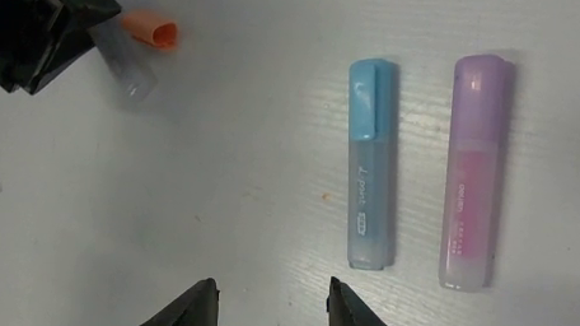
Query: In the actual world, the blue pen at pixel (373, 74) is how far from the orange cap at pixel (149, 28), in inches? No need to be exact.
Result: 7
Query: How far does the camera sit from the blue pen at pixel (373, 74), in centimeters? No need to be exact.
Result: 27
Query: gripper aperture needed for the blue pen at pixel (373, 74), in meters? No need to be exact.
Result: 0.02
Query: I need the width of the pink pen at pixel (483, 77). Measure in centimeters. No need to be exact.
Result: 2
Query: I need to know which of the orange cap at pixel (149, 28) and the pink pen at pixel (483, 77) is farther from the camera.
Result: orange cap
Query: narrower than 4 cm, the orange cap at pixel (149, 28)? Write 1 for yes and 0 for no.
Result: 1
